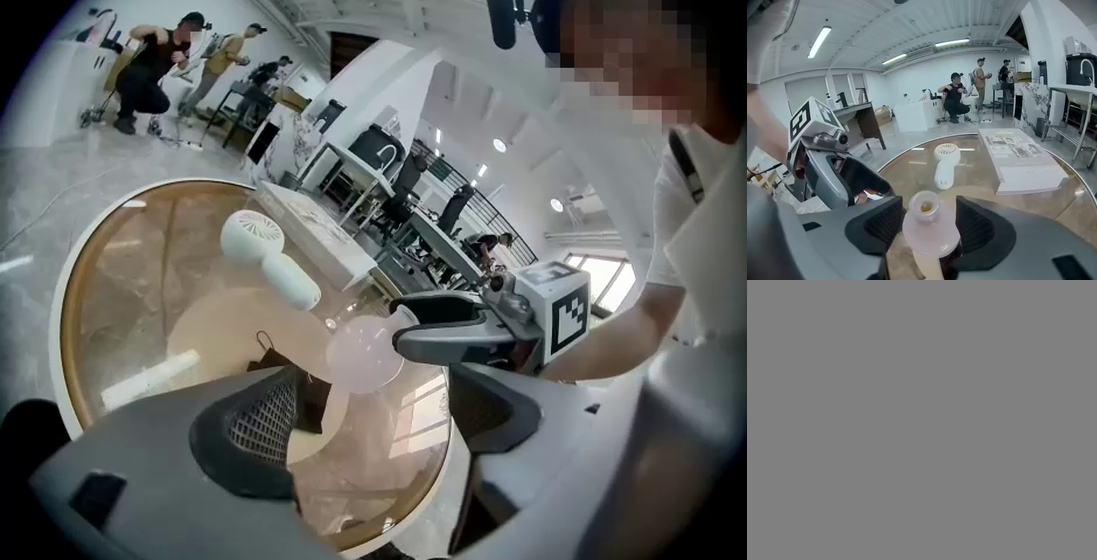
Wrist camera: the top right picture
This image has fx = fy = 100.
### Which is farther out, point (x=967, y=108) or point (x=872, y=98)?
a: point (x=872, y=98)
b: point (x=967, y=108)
a

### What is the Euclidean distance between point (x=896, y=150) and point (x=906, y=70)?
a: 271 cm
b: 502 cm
b

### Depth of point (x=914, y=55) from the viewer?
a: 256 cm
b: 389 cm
b

